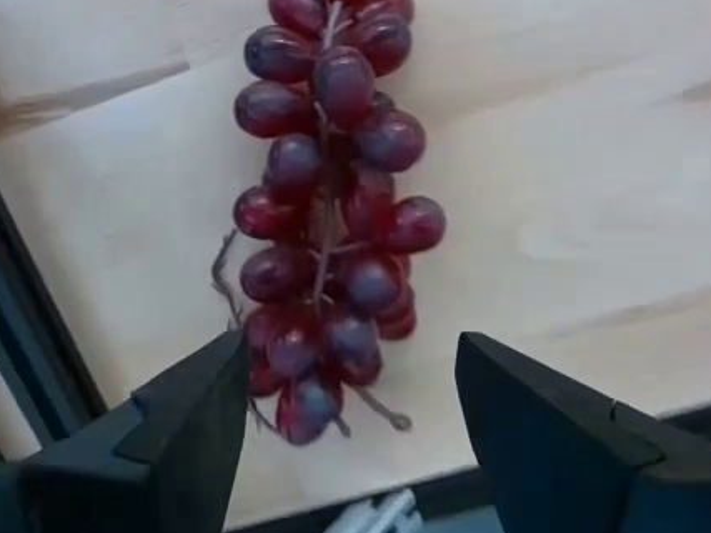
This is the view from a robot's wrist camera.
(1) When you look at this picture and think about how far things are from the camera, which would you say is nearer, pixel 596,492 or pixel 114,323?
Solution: pixel 596,492
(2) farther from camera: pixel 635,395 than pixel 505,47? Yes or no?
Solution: yes
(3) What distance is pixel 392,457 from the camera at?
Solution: 23.3cm
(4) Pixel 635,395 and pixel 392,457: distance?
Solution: 10.2cm
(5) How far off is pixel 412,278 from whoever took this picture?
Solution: 20.7cm
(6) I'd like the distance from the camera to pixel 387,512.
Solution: 22.8cm
